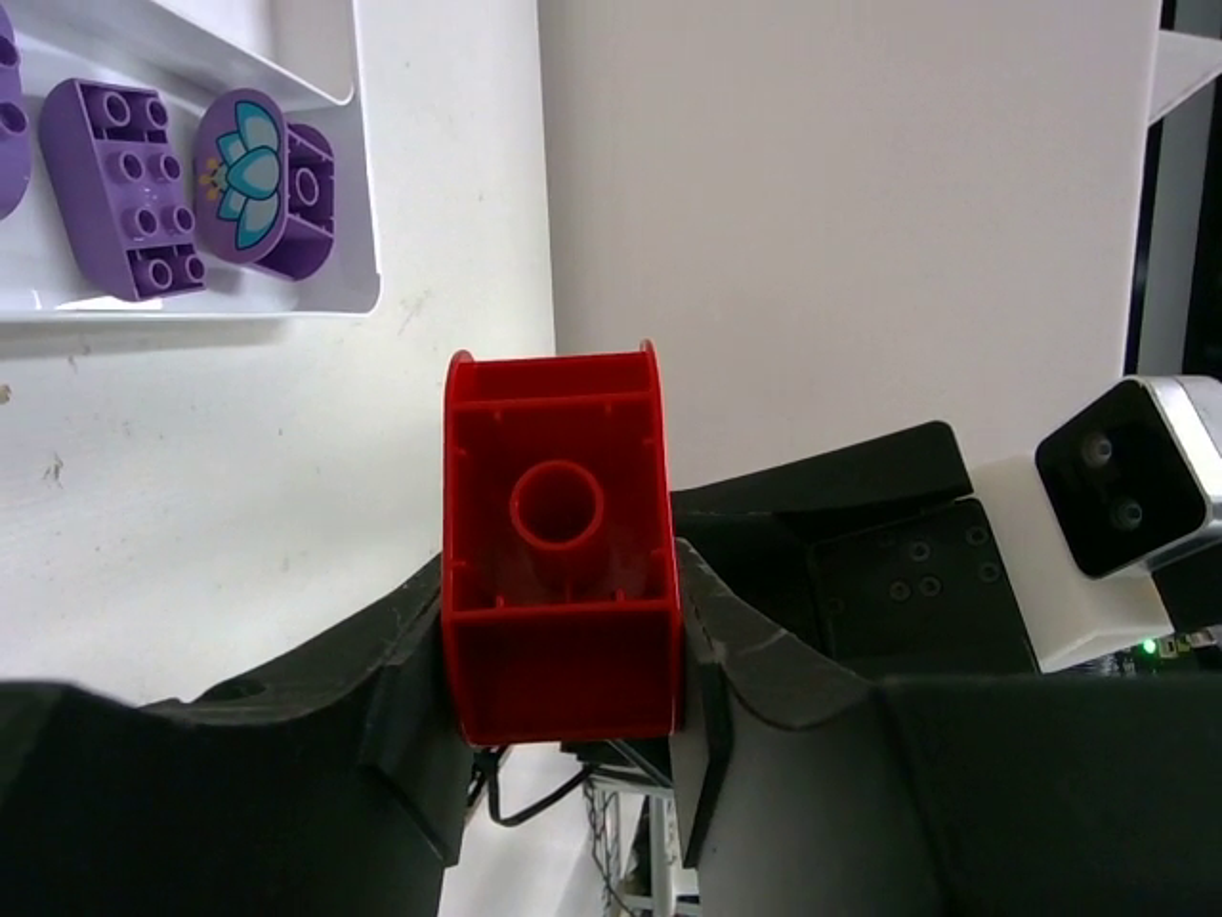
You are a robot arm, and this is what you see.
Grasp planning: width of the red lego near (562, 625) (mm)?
34 millimeters

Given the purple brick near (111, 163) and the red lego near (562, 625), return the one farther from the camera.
the purple brick

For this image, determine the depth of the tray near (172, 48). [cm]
24.3 centimeters

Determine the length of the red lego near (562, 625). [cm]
6.3 centimeters

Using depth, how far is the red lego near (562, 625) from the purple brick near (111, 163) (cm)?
21.2 centimeters

